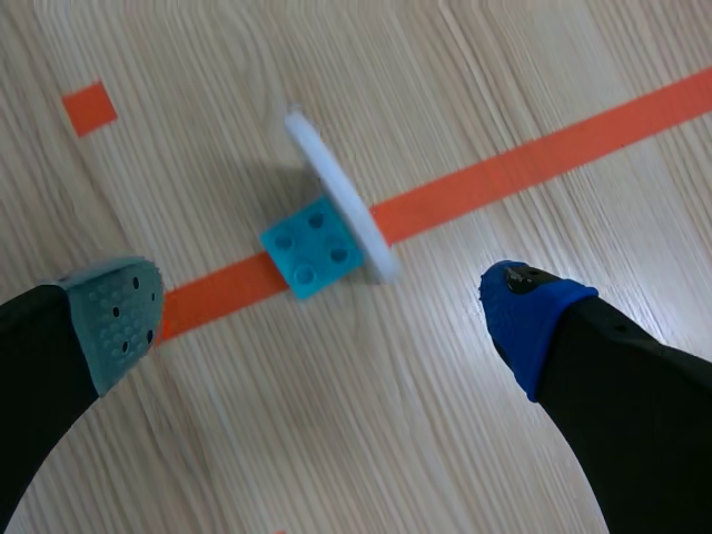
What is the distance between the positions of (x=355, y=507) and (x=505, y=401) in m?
0.084

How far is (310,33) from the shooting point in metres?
0.208

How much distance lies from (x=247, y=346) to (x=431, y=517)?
115 millimetres

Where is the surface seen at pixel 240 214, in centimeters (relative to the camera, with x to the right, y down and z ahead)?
(-5.6, -2.3, 20.1)

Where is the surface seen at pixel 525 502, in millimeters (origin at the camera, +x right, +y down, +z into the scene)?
(75, 110, 199)

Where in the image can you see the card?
(339, 195)

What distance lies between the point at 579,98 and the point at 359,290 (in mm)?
144

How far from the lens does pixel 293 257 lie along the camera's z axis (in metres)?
0.181

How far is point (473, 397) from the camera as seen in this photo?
0.201 m

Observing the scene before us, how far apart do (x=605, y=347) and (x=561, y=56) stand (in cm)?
18.9

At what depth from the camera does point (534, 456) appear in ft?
0.659

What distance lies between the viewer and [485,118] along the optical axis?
0.687ft

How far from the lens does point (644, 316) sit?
0.207 m

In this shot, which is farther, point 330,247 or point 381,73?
point 381,73

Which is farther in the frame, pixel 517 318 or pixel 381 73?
pixel 381 73

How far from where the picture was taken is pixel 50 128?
0.198 metres

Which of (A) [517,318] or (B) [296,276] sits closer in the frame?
(A) [517,318]

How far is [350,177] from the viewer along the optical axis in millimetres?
205
